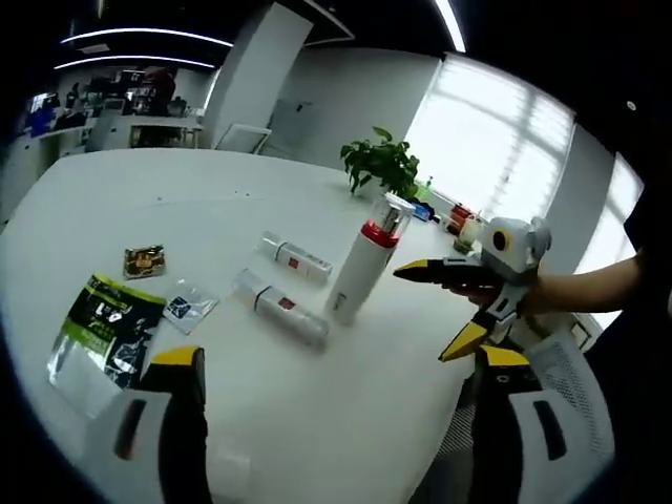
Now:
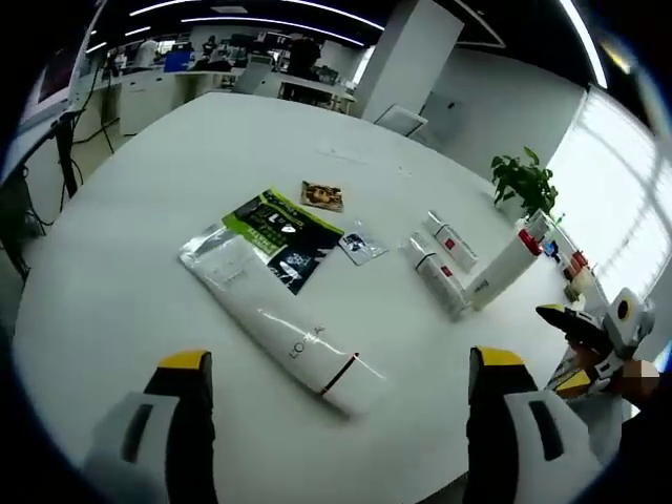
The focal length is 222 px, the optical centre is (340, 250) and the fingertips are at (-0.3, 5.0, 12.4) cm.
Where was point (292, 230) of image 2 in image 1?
[118, 317]
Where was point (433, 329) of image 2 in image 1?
[293, 371]
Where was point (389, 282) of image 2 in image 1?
[226, 340]
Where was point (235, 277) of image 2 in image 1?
[84, 392]
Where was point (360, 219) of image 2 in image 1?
[183, 276]
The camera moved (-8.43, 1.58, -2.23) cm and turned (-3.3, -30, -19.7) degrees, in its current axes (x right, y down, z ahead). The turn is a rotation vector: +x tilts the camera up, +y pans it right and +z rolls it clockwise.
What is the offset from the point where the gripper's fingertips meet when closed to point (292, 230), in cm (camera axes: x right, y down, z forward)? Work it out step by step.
Match in image 1: (118, 317)
Lens distortion: too large to triangulate
Depth by eye ≈ 25.2 cm
Right of the camera ≈ -5.6 cm
Down from the camera ≈ -2.3 cm
Offset = (right, down, depth) − fingertips = (-5.6, -2.3, 25.2) − (-0.3, 5.0, 12.4) = (-5.3, -7.3, 12.8) cm
Between the fingers? no
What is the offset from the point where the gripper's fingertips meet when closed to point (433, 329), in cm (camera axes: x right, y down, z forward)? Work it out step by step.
Match in image 1: (293, 371)
Lens distortion: too large to triangulate
Depth by eye ≈ 22.3 cm
Right of the camera ≈ 10.4 cm
Down from the camera ≈ 8.8 cm
Offset = (right, down, depth) − fingertips = (10.4, 8.8, 22.3) − (-0.3, 5.0, 12.4) = (10.7, 3.8, 9.9) cm
Between the fingers? no
